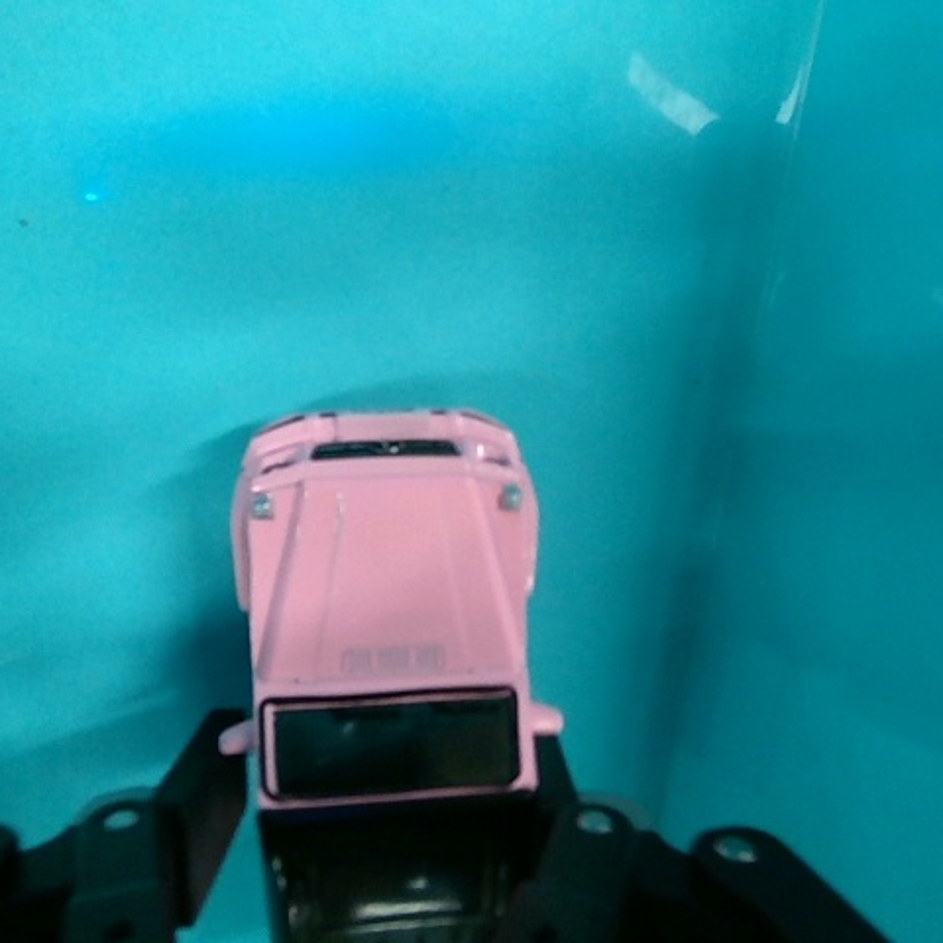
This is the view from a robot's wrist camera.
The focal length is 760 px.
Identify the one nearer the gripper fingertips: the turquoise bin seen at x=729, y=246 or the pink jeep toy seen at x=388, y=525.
the pink jeep toy
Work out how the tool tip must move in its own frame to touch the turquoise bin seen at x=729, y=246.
right: 7.4 cm; up: 10.8 cm; forward: 0.9 cm
